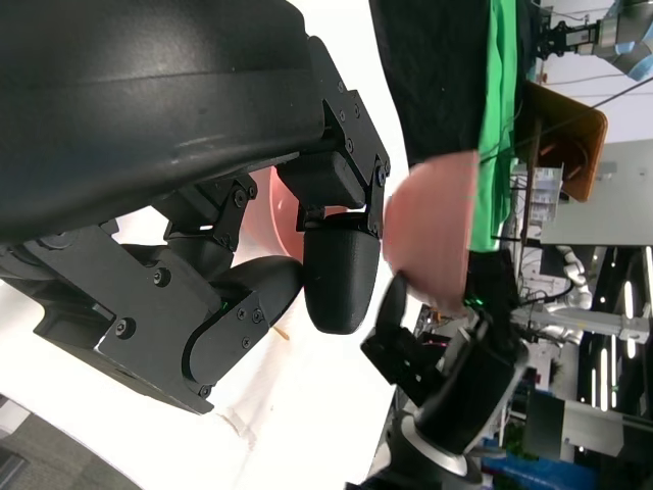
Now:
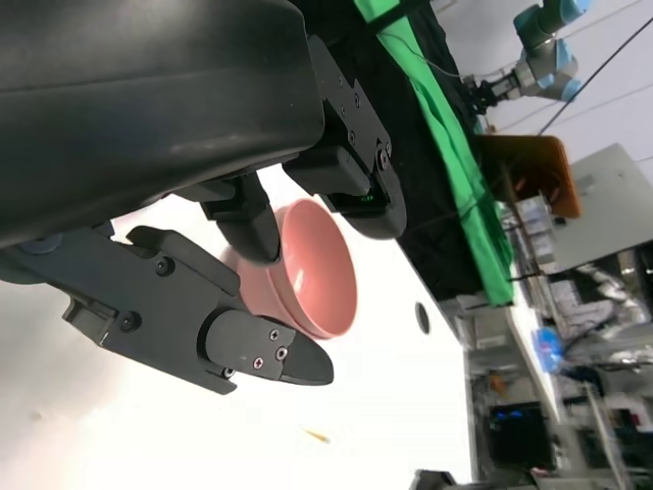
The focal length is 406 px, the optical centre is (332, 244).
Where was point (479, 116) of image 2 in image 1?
[537, 60]
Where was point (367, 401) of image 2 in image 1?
hidden
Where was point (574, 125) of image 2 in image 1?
[625, 103]
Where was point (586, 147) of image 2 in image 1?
[624, 133]
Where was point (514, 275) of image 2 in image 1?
[500, 233]
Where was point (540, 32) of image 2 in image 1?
out of view
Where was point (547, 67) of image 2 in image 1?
[634, 33]
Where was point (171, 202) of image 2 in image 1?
hidden
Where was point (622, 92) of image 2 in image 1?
out of view
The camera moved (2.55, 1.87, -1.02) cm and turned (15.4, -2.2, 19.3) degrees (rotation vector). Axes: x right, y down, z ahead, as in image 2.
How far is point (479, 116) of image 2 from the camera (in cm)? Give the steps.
Same point in image 1: (537, 60)
Lens distortion: small
Corrected for the turn = (537, 60) rotated by (-15.4, 2.2, -19.3) degrees = (486, 123)
Parallax in x = 486 − 479 = 7 px, too small to triangulate
Depth ≈ 141.1 cm
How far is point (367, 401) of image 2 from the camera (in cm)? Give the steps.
Same point in image 1: hidden, so can't triangulate
Depth ≈ 46.0 cm
